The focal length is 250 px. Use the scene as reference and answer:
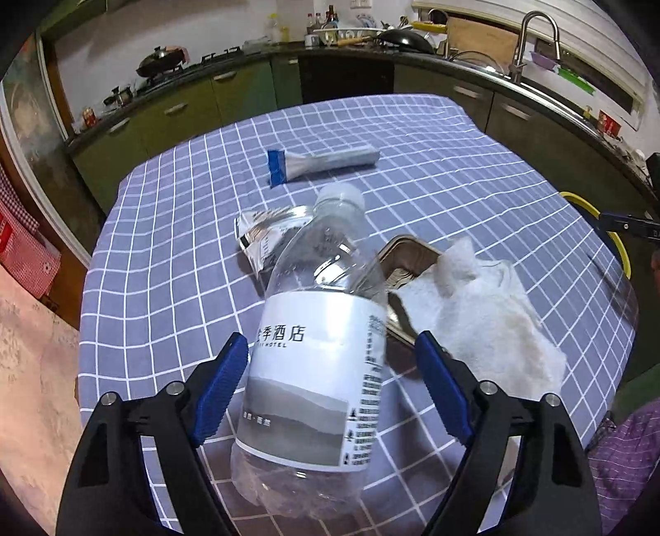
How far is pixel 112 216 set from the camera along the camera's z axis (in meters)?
0.221

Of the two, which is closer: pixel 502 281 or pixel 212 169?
pixel 502 281

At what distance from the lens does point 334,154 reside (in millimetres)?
251

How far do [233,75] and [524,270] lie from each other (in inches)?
62.18

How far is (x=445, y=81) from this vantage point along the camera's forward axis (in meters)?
0.621

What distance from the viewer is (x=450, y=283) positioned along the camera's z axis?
15.1cm

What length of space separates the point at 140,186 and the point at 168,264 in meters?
0.178

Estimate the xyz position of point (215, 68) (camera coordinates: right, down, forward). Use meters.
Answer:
(-0.613, -1.116, 0.951)

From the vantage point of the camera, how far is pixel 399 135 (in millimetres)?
326

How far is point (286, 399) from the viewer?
75 millimetres

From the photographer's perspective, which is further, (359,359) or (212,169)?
(212,169)

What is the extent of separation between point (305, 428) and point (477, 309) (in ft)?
0.379

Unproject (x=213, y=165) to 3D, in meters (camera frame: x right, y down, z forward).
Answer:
(-0.153, -0.142, 0.294)

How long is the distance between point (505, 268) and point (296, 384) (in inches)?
7.61

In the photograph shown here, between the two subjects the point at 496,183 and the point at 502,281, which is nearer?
the point at 502,281

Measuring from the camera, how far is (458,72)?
559mm

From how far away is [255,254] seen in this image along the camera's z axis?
165mm

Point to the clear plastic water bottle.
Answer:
[318, 342]

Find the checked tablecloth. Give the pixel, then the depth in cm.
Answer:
[165, 248], 21.3 cm
